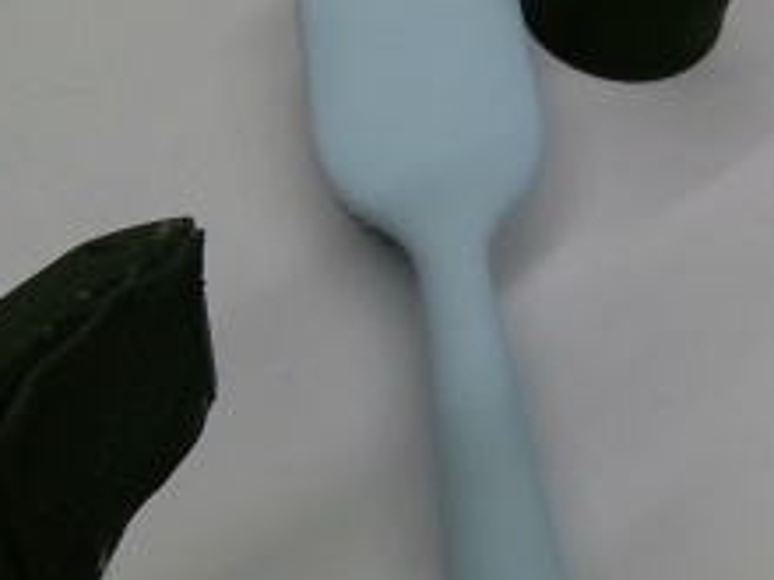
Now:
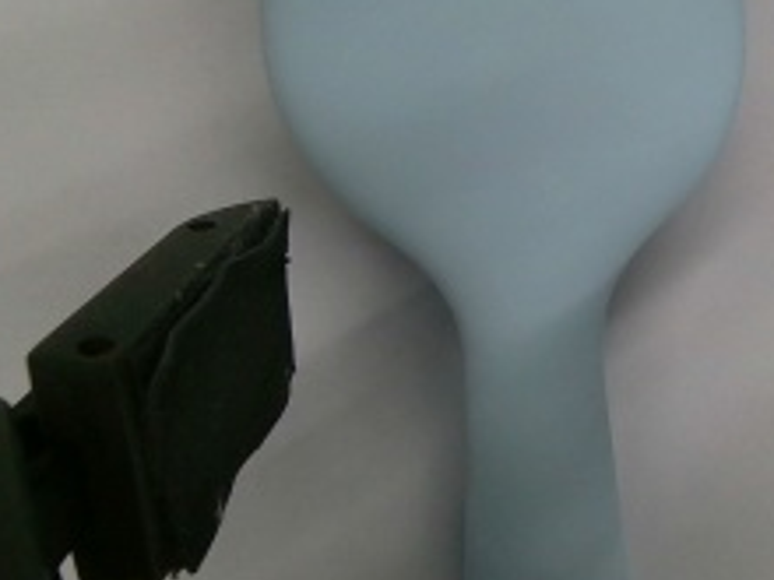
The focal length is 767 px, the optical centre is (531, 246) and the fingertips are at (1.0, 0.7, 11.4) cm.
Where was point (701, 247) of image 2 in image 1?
[550, 244]
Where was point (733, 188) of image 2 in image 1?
[563, 215]
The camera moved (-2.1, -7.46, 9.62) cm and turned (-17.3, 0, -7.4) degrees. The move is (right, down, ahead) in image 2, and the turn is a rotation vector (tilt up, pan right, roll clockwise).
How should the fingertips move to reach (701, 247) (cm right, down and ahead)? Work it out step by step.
Same point in image 1: (550, 244)
Lens distortion: small
Without the rotation = (550, 244) rotated by (17.3, 0, 7.4) degrees = (567, 8)
Disparity in y = 8 - 247 = -239 px
Pixels from centre = 8 - 246 = -238 px
Depth = (focal length · move down - pixels from centre · move ahead) / disparity = (767 · (-7.46) - (-238) · 9.62) / (-239) = (-5721.82 - (-2289.56)) / (-239) = -3432.26 / (-239) = 14.4 cm
Right of the camera = (x - centre x) · depth / focal length = (701 - 531) · 14.4 / 767 = 3.2 cm
Down from the camera = (y - centre y) · depth / focal length = (247 - 246) · 14.4 / 767 = 0.0 cm
Offset = (right, down, depth) - fingertips = (3.2, 0.0, 14.4) - (1.0, 0.7, 11.4) = (2.2, -0.7, 3.0) cm
Would the fingertips close on that exact spot? no
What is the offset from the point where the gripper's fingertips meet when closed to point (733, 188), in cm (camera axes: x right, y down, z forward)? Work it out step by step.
Same point in image 1: (563, 215)
Lens distortion: small
Without the rotation = (563, 215) rotated by (17.3, 0, 7.4) degrees = (585, -22)
Disparity in y = -22 - 188 = -210 px
Pixels from centre = -22 - 246 = -268 px
Depth = (focal length · move down - pixels from centre · move ahead) / disparity = (767 · (-7.46) - (-268) · 9.62) / (-210) = (-5721.82 - (-2578.16)) / (-210) = -3143.66 / (-210) = 15.0 cm
Right of the camera = (x - centre x) · depth / focal length = (733 - 531) · 15.0 / 767 = 4.0 cm
Down from the camera = (y - centre y) · depth / focal length = (188 - 246) · 15.0 / 767 = -1.1 cm
Offset = (right, down, depth) - fingertips = (4.0, -1.1, 15.0) - (1.0, 0.7, 11.4) = (3.0, -1.8, 3.6) cm
Would the fingertips close on that exact spot? no
